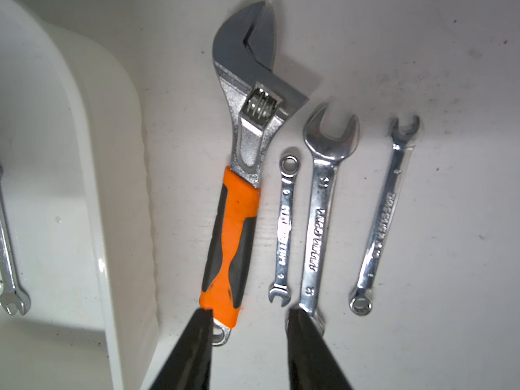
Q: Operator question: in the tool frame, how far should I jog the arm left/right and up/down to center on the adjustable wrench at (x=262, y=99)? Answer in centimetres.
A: Right 0.9 centimetres / up 5.4 centimetres.
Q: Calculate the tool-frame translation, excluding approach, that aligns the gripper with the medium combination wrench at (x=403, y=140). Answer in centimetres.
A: Right 8.5 centimetres / up 3.5 centimetres.
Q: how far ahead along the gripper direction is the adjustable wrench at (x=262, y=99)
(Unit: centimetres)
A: Approx. 7.9 centimetres.
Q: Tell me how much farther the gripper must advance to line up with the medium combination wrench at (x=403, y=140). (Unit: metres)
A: Approx. 0.077 metres.
